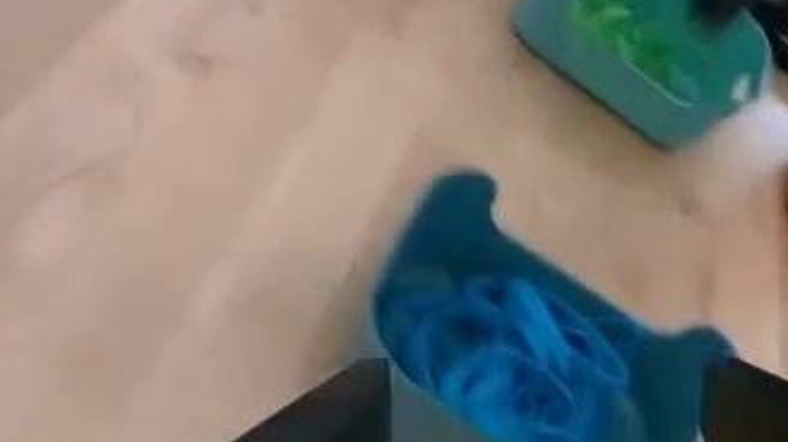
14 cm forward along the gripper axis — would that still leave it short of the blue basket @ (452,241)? Yes.
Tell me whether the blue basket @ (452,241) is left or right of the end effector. Left.
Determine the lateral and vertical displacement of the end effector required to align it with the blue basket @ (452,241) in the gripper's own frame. 2.1 cm to the left, 4.5 cm down.
